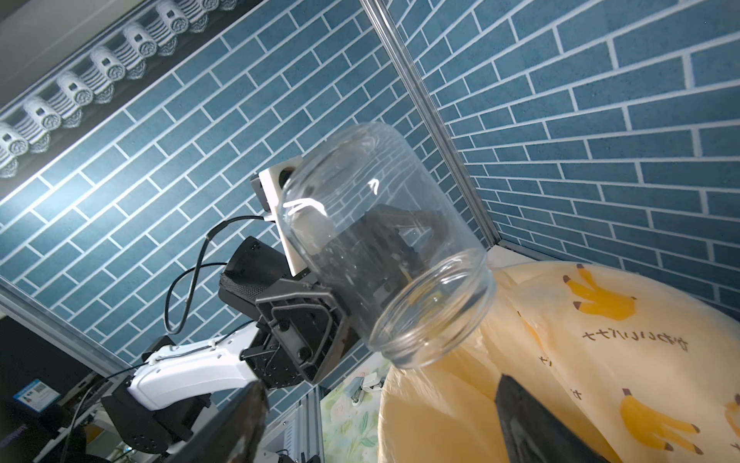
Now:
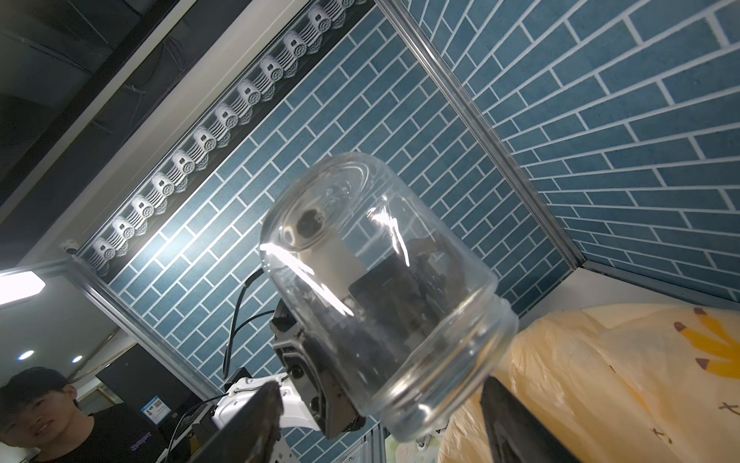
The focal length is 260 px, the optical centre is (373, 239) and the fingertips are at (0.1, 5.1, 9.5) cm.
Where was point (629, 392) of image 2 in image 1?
[528, 330]
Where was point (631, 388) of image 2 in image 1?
[530, 327]
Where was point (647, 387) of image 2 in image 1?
[541, 325]
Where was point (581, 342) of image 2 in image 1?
[499, 294]
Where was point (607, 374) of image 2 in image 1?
[514, 318]
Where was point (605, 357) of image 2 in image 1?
[514, 304]
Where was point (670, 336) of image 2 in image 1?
[559, 286]
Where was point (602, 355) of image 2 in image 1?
[513, 304]
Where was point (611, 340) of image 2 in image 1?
[520, 292]
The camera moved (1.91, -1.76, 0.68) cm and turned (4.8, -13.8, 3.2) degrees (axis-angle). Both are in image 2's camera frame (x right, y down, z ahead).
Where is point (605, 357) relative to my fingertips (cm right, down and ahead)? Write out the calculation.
In image 1: (514, 304)
Lens distortion: small, but non-square pixels can throw off triangulation
Depth ~ 23.1 cm
Right of the camera ~ 20.7 cm
Down from the camera ~ 9.7 cm
From the fingertips = (right, down, depth) - fingertips = (20.7, 9.7, 23.1) - (0.1, 5.1, 9.5) = (20.6, 4.6, 13.6) cm
Would closing now pinch that exact spot? no
